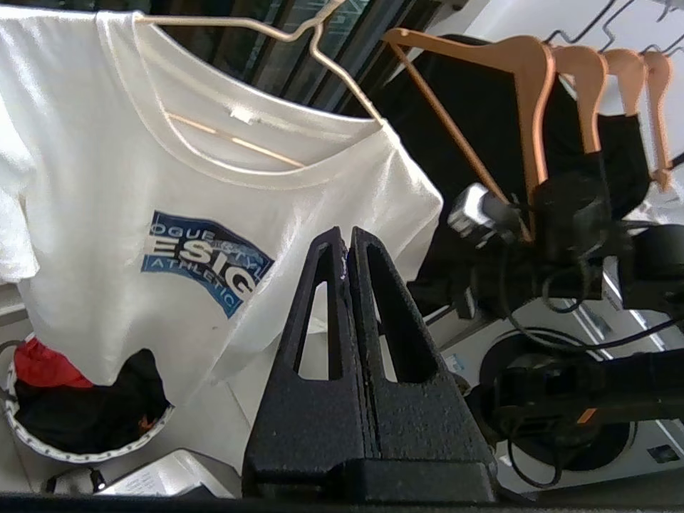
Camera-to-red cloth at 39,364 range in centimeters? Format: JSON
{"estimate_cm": 97.9}
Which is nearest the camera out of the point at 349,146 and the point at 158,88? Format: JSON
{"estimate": "point at 158,88"}
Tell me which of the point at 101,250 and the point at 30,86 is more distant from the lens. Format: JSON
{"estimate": "point at 101,250"}
